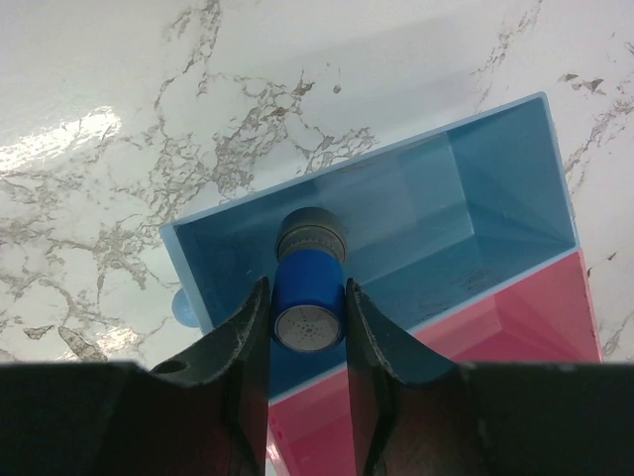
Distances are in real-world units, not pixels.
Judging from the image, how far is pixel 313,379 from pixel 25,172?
Pixel 313,379 and pixel 25,172 are 16 centimeters apart.

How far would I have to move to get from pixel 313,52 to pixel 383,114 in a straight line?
The segment joining pixel 313,52 and pixel 383,114 has a length of 5 centimeters.

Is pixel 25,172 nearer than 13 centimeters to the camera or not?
nope

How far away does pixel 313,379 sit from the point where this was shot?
The picture puts pixel 313,379 at a depth of 15 centimeters.

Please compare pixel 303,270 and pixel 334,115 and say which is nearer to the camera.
When pixel 303,270 and pixel 334,115 are compared by distance to the camera, the closer is pixel 303,270.

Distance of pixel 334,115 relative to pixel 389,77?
The real-world distance between pixel 389,77 and pixel 334,115 is approximately 4 centimeters.

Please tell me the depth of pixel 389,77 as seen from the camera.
Pixel 389,77 sits 22 centimeters from the camera.

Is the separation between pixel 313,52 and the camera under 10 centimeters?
nope

